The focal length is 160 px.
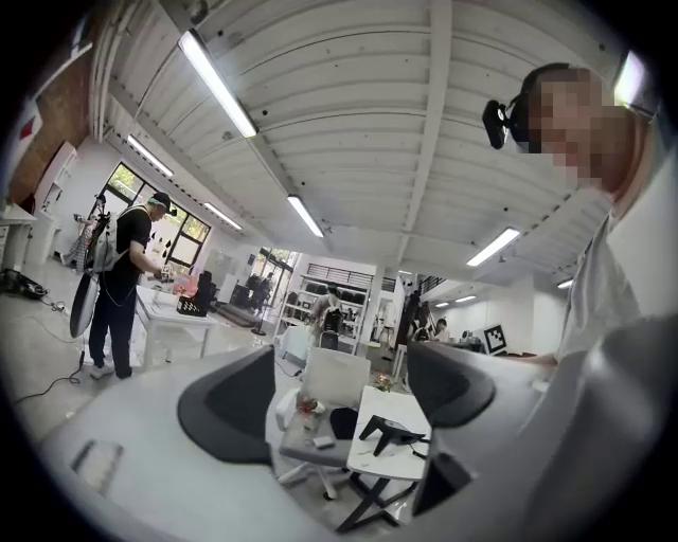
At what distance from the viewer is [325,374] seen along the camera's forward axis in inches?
40.03

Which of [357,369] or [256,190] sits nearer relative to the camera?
[357,369]

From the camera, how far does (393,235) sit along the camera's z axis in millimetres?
3162

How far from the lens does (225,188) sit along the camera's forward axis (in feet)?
9.234

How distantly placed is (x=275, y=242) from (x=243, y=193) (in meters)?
2.122

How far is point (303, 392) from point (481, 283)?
14.968 ft

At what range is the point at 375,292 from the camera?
3.984 meters

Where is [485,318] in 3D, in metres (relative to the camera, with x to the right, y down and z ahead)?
(4.380, 1.498, 3.747)

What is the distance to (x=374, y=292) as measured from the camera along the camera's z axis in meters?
3.986

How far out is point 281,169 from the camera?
2.047 m

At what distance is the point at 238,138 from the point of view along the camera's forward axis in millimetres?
1580

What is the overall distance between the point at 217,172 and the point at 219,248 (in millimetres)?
2749

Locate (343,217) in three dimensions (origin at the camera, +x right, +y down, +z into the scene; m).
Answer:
(0.040, -1.010, 3.020)

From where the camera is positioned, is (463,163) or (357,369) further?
(463,163)

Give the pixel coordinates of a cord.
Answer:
(417,452)

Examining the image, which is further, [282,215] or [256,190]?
[282,215]

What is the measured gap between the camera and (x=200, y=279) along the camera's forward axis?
3.717 metres

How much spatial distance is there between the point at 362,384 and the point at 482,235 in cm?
293.7
